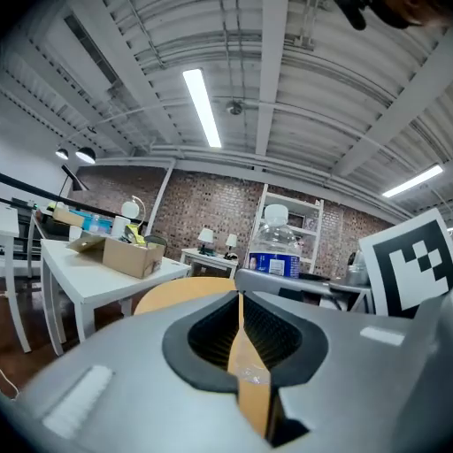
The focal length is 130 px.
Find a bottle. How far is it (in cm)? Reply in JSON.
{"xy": [276, 249], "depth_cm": 14.2}
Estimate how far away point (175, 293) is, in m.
0.52
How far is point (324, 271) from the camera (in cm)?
228.9
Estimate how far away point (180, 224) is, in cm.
262.8
